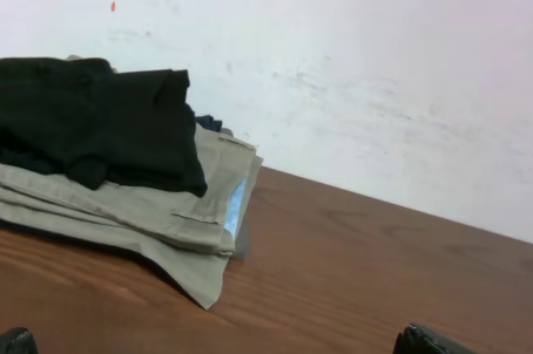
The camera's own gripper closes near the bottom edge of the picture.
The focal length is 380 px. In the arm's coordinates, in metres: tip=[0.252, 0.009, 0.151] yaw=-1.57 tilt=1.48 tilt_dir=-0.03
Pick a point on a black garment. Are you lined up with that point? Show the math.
Black garment: pixel (80, 121)
Where the gripper would land, going straight down: below the image
Offset right in the image: about -0.107 m
Offset up in the image: about 0.262 m
Image right, in the arm's axes = (cos(yaw), sin(yaw)) = (cos(-1.57), sin(-1.57)) = (0.001, -1.000)
Image up, in the arm's axes = (-sin(yaw), cos(yaw)) = (1.000, 0.001)
Move = offset right * image right + offset up * image up = -0.107 * (0.001, -1.000) + 0.262 * (1.000, 0.001) = (0.262, 0.107) m
New position = tip + move = (0.252, 0.009) + (0.262, 0.107) = (0.514, 0.116) m
Length of the move = sqrt(0.262^2 + 0.107^2) = 0.283 m
Lined up (within 0.02 m)? 0.283 >= 0.02, so no
